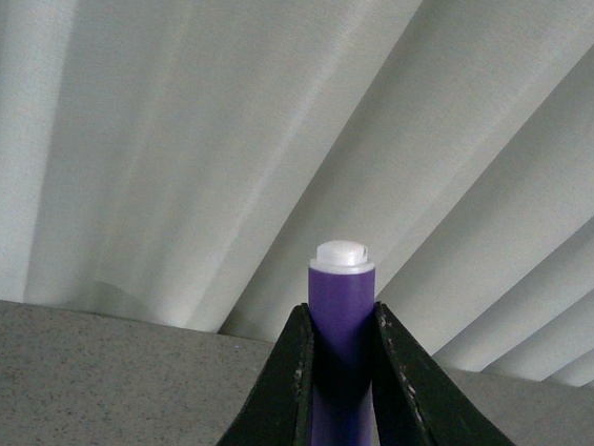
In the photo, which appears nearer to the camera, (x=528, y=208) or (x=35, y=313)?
(x=35, y=313)

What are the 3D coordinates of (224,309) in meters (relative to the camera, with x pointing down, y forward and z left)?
(0.096, 0.461, 0.080)

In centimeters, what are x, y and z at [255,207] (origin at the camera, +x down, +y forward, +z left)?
(-1.3, 35.9, 3.5)

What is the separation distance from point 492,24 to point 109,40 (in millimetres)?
273

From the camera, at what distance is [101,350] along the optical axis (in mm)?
385

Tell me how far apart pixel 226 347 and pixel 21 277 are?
0.694 ft

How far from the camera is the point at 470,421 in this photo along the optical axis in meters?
0.063

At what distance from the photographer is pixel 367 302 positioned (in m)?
0.090

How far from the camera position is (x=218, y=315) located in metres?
0.463

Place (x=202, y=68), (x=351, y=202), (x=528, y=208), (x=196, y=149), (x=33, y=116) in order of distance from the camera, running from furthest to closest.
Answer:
(x=528, y=208), (x=351, y=202), (x=196, y=149), (x=202, y=68), (x=33, y=116)

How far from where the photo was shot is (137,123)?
331 millimetres

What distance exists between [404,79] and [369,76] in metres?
0.054

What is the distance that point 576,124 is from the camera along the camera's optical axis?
1.304 ft

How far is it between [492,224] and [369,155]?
17.8 cm

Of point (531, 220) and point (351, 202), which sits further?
point (531, 220)

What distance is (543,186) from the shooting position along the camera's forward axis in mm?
430

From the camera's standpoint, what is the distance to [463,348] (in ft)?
2.038
